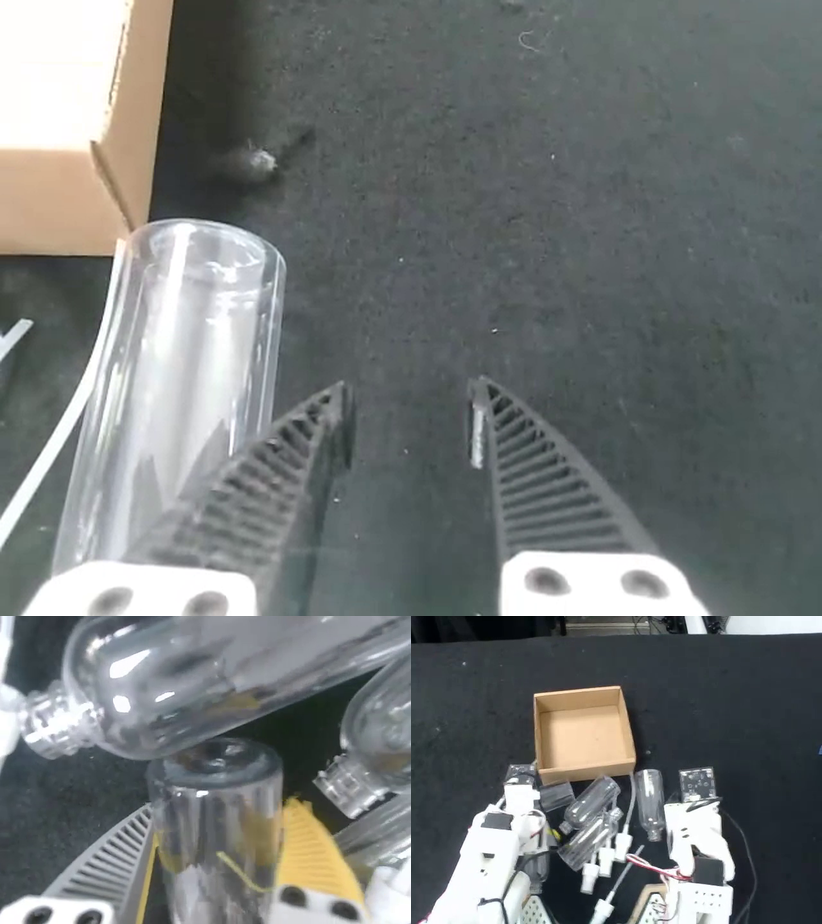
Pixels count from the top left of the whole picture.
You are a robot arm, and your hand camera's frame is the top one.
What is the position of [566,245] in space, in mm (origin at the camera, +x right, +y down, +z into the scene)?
(57, -20, 205)

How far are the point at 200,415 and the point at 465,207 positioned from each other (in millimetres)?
110

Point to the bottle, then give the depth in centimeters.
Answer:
[181, 373], 16.5 centimeters

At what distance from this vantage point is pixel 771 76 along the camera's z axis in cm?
25.3

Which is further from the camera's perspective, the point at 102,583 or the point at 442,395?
the point at 442,395

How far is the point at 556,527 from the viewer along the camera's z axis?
9.1cm

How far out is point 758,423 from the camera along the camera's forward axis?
0.637ft

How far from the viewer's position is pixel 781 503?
18.6 cm

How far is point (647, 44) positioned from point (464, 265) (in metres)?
0.137

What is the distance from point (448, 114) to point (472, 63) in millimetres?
28

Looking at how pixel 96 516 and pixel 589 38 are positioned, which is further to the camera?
pixel 589 38

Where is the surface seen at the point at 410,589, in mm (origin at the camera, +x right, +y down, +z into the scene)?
(2, 81, 165)

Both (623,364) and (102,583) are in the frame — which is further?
(623,364)

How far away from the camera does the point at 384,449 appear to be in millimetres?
176

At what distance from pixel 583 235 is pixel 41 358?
180mm

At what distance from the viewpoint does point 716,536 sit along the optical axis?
0.591 ft

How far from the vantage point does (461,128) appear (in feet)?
0.707

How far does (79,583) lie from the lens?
0.075 metres
